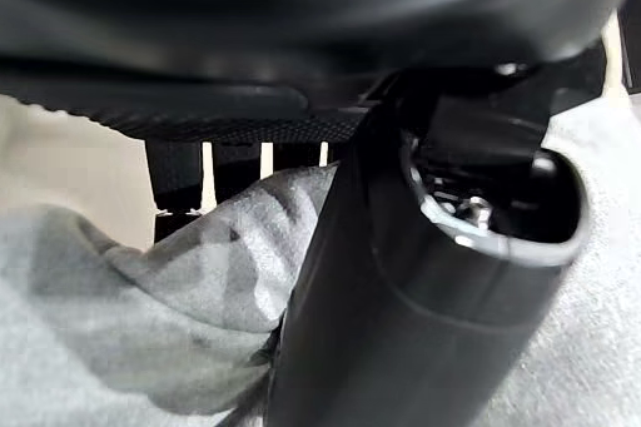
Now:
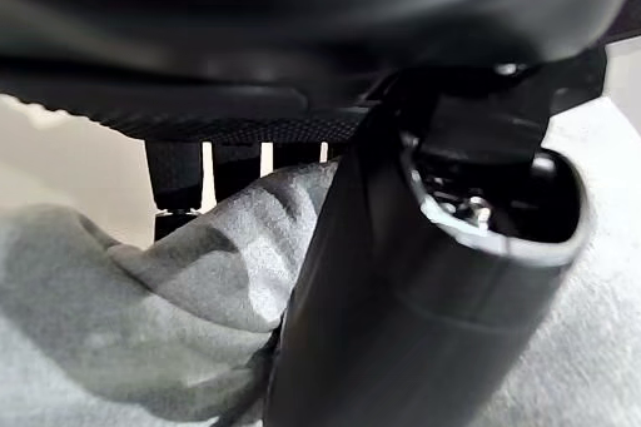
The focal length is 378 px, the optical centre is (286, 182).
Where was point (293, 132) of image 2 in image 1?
on the gripper
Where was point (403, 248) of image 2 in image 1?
on the gripper
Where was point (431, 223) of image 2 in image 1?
on the gripper
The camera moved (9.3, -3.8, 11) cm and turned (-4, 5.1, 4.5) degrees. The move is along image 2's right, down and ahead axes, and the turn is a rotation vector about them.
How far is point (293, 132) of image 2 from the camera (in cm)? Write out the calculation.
Match in image 1: it moves with the camera, so can't triangulate
Estimated depth ≈ 9.2 cm
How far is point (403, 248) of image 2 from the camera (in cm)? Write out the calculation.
Match in image 1: it moves with the camera, so can't triangulate
Estimated depth ≈ 7.5 cm
